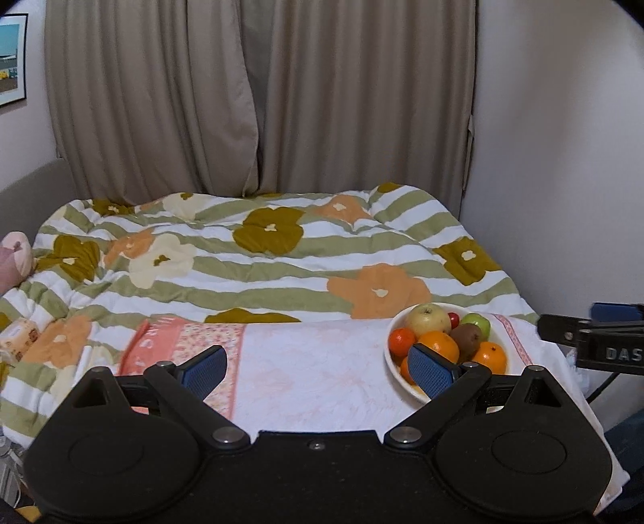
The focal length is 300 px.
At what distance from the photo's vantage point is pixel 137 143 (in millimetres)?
1171

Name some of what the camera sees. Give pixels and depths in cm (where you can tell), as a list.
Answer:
- bowl (389, 361): 37.6 cm
- white wall (564, 161)
- striped floral quilt (258, 258): 96.2 cm

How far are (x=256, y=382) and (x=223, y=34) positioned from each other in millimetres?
1219

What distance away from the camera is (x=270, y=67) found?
1000mm

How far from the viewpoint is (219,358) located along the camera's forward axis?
135mm

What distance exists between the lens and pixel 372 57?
1.051m

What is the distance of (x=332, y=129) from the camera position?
1256 millimetres

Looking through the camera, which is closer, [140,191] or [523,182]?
[523,182]

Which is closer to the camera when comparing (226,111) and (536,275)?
(536,275)

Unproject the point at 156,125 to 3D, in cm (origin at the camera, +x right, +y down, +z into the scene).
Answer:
(-73.9, -71.5, 111.0)

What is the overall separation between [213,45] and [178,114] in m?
0.369

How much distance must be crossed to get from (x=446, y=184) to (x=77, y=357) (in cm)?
168.9

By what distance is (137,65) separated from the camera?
91.4 centimetres

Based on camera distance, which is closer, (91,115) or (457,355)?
(457,355)

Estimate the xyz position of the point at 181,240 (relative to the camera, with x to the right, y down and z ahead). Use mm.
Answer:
(-490, -144, 1005)

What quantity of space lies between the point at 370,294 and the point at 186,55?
1234mm

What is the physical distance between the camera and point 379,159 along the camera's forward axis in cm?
135.9

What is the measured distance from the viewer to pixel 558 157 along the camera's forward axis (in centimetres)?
71.7
